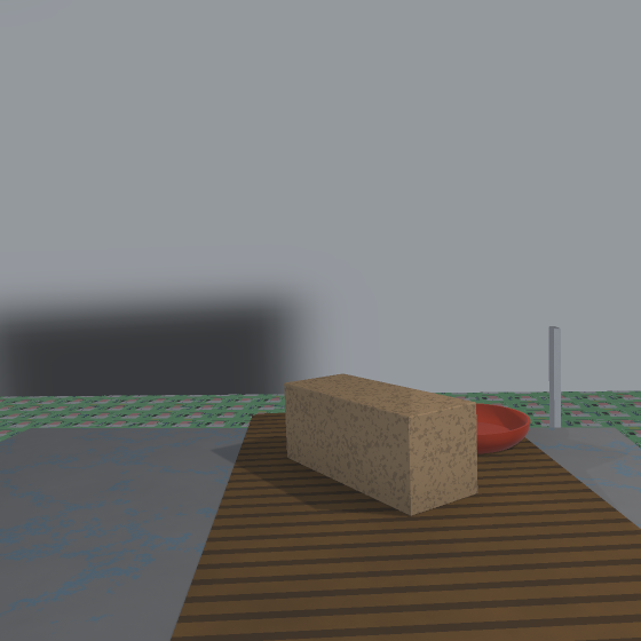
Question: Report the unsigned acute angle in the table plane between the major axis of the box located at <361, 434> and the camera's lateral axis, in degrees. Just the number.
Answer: 57

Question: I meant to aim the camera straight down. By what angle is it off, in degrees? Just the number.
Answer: 85

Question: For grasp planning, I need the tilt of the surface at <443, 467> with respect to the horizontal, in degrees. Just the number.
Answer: 90

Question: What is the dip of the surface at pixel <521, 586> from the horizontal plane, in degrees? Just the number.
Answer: 0

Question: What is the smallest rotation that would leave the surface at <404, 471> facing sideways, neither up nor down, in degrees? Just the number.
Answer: 0

